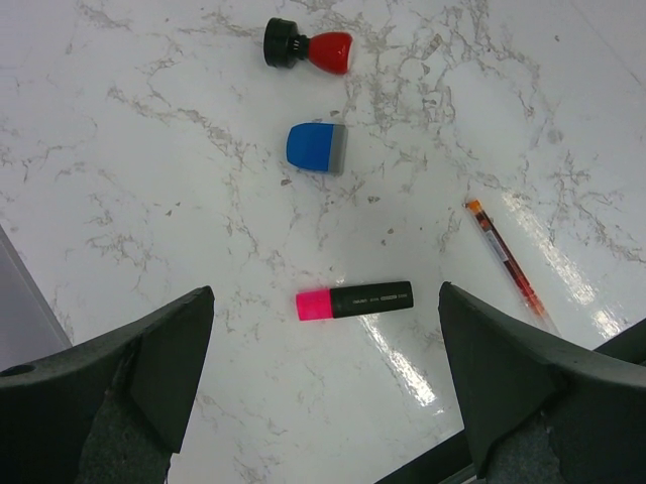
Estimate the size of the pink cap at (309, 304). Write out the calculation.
Actual size ≈ 3.1 cm
Endpoints: (297, 306), (330, 303)
Apparent size = √((330 - 297)² + (306 - 303)²) = 33 px
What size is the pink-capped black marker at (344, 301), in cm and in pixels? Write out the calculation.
Actual size ≈ 10.3 cm
Endpoints: (297, 307), (411, 295)
Apparent size = √((411 - 297)² + (307 - 295)²) = 115 px
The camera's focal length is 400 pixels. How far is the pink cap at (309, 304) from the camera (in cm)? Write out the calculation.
Depth = focal length · actual size / apparent size = 400 · 3.1 / 33 = 37.6 cm
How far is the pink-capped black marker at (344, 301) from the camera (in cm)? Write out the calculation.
Depth = focal length · actual size / apparent size = 400 · 10.3 / 115 = 35.8 cm
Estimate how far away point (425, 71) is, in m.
0.359
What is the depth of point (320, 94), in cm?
37.6
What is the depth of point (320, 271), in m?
0.375
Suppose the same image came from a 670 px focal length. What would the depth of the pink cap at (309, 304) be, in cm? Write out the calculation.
Depth = focal length · actual size / apparent size = 670 · 3.1 / 33 = 62.9 cm
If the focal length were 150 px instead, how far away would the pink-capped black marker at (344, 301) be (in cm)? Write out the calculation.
Depth = focal length · actual size / apparent size = 150 · 10.3 / 115 = 13.4 cm
